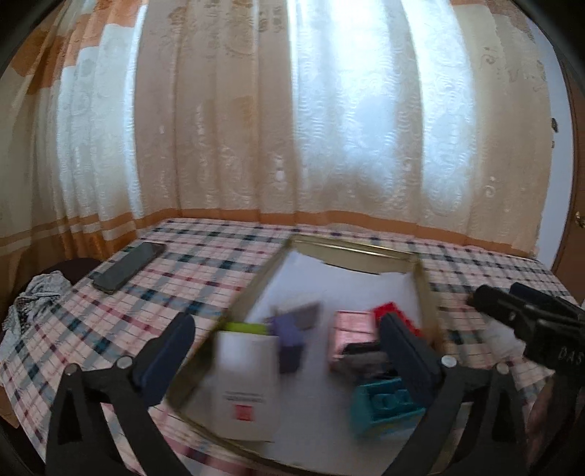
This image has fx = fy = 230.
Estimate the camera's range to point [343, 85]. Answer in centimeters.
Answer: 35.9 cm.
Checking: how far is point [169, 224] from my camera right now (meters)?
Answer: 0.515 m.
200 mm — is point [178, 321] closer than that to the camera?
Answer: Yes.
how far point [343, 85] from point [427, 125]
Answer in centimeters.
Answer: 19.3 cm.
